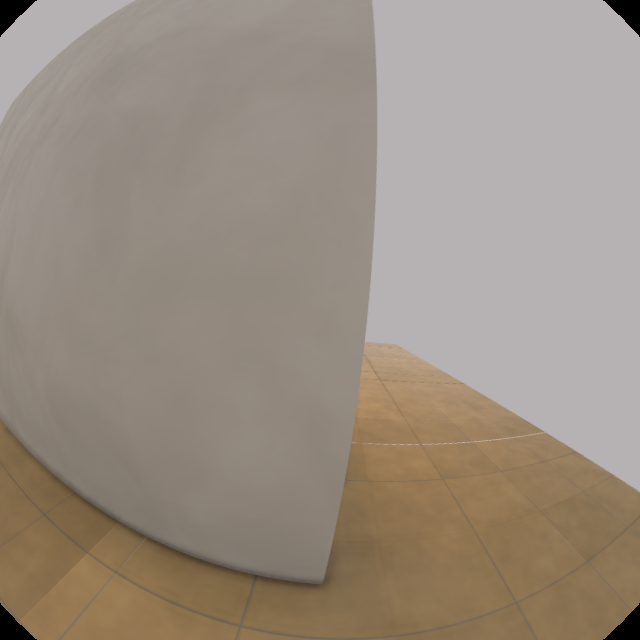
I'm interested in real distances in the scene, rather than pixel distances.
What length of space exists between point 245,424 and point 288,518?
19.8cm

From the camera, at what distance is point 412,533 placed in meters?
0.52

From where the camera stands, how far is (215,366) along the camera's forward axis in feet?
1.13

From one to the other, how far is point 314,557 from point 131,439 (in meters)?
0.42

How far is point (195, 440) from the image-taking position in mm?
352

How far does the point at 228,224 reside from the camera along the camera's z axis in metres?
0.34

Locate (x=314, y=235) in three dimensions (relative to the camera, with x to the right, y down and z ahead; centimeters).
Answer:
(-0.7, -11.2, 32.9)

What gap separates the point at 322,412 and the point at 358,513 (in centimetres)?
55.7

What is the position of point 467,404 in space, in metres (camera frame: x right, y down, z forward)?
(1.108, 0.635, 1.646)

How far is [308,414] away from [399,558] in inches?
20.97

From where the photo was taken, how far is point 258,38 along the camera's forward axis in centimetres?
31.4

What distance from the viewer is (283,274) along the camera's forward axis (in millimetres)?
334

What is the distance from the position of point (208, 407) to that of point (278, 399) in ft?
0.37

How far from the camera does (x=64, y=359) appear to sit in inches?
14.43

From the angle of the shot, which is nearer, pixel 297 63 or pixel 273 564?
pixel 297 63

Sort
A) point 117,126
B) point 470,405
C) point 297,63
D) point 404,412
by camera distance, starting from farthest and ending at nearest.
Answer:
point 470,405, point 404,412, point 117,126, point 297,63

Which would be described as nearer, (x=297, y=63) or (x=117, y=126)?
(x=297, y=63)

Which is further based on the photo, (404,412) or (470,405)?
(470,405)

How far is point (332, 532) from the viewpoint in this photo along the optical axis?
34.9 centimetres

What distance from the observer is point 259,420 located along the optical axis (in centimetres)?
34.4

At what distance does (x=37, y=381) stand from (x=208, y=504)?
1.945ft

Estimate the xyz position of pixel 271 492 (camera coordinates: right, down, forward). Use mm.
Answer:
(-79, 281, 350)

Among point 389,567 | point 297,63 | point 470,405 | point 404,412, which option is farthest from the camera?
point 470,405
